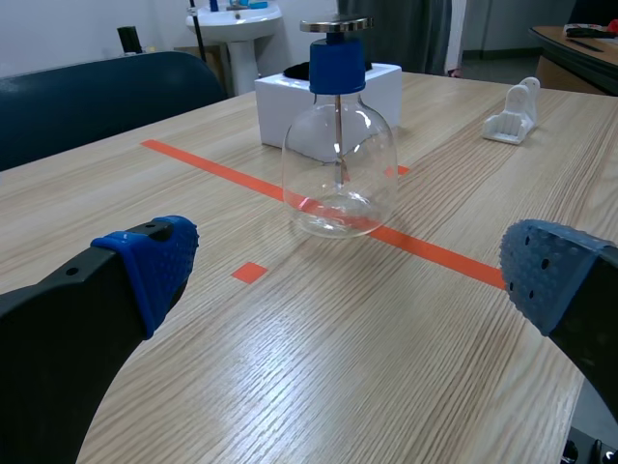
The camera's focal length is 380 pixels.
Checking: how far is the flask at (338,164) from the surface at (161,192)?
8.3 in
Which of the flask at (338,164) and the surface at (371,417) is at the greater distance from the camera?
The flask at (338,164)
Along the viewing direction, how far away is the surface at (390,370)?
8.1 in
Check if the surface at (133,134) is closer to camera than the surface at (478,35).
Yep
